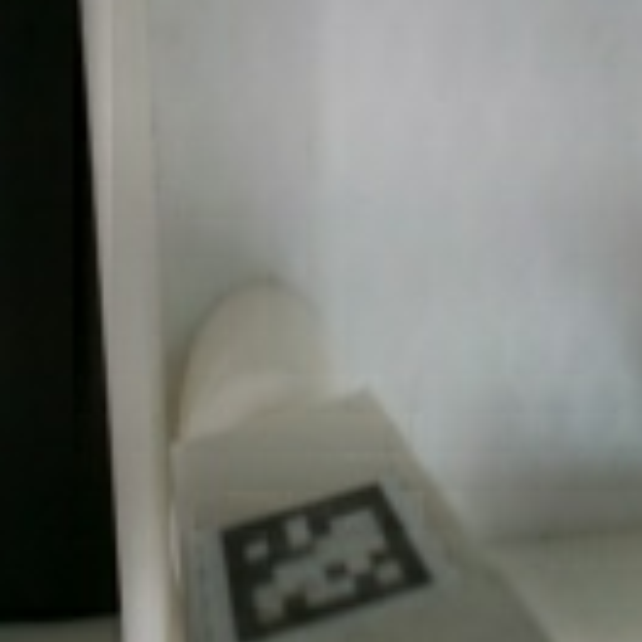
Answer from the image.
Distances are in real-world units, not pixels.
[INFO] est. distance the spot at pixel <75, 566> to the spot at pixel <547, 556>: 0.099 metres
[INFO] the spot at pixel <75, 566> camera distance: 0.158 metres
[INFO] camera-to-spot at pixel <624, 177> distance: 0.152 metres
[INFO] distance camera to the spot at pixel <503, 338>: 0.156 metres
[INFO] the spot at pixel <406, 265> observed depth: 0.151 metres
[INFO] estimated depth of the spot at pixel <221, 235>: 0.146 metres
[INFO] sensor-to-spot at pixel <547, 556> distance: 0.162 metres
